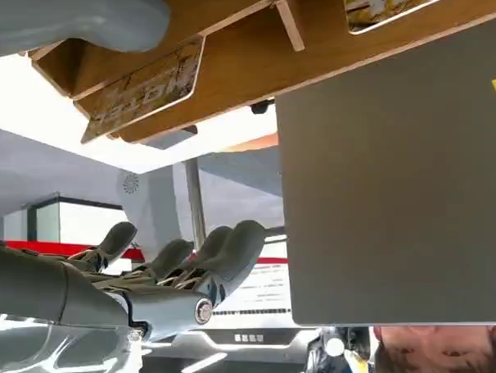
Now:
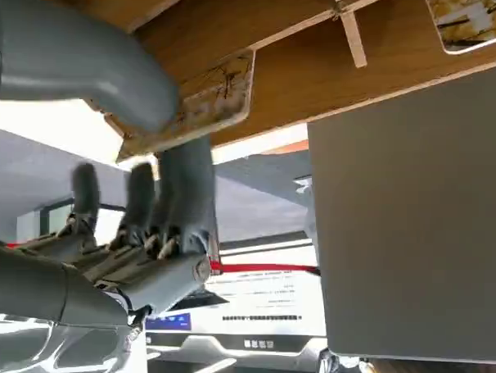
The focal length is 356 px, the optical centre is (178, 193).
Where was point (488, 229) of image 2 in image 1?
[434, 204]
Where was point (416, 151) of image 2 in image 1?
[373, 135]
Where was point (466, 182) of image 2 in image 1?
[417, 162]
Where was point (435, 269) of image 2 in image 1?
[389, 243]
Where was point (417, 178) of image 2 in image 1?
[374, 160]
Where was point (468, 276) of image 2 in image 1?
[416, 248]
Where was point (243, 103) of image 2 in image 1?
[191, 83]
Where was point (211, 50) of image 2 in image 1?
[166, 37]
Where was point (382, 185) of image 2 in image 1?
[343, 168]
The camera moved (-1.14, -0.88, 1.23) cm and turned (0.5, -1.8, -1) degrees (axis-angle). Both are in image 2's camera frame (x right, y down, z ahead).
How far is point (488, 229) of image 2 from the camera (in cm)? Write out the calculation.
Same point in image 1: (434, 204)
Lens distortion: small
Corrected for the turn = (434, 204) rotated by (-0.5, 1.8, 1) degrees = (451, 212)
Parallax in x = 451 - 488 = -37 px
Pixels from centre = 451 - 178 = 273 px
Depth = (focal length × move right - pixels from centre × move ahead) / parallax = (356 × (-1.14) - 273 × 1.23) / (-37) = (-405.84 - 335.79) / (-37) = -741.63 / (-37) = 20.0 cm
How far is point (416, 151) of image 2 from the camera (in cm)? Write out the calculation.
Same point in image 1: (373, 135)
Lens distortion: small
Corrected for the turn = (373, 135) rotated by (-0.5, 1.8, 1) degrees = (389, 141)
Parallax in x = 389 - 416 = -27 px
Pixels from centre = 389 - 178 = 211 px
Depth = (focal length × move right - pixels from centre × move ahead) / parallax = (356 × (-1.14) - 211 × 1.23) / (-27) = (-405.84 - 259.53) / (-27) = -665.37 / (-27) = 24.6 cm
